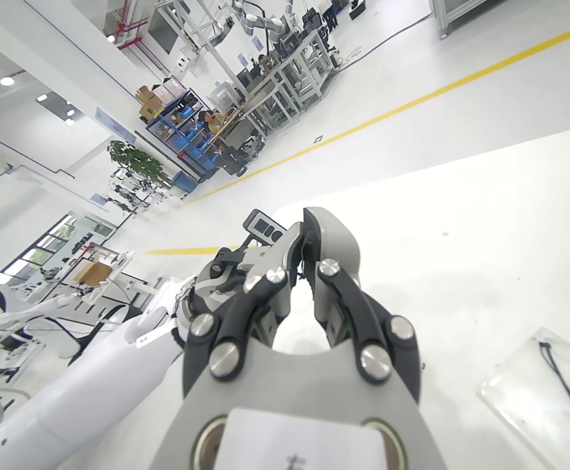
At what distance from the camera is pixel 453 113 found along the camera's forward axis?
1485mm

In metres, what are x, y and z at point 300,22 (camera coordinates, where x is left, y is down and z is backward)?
(0.031, -3.564, -3.585)

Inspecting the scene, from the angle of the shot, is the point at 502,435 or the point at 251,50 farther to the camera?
the point at 251,50

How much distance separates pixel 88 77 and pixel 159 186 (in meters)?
2.351

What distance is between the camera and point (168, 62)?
17.410 feet

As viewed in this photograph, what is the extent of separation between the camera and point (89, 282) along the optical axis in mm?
2123

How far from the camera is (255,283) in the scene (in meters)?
0.085

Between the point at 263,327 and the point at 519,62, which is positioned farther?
the point at 519,62

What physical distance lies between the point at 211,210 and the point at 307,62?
10.089 ft

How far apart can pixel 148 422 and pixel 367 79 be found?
4229 mm

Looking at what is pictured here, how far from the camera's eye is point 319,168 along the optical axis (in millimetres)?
2158

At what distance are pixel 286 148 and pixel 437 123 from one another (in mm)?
2097

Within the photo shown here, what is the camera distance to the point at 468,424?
0.210m

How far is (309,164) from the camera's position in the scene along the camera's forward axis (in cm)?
236.5

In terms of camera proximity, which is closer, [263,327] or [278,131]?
[263,327]

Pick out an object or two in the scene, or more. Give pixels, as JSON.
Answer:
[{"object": "clear plastic bag", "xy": [530, 378]}, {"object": "tie", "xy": [550, 357]}]

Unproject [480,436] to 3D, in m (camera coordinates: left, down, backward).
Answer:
(-0.183, 0.222, -0.201)

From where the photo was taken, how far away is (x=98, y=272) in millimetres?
2169
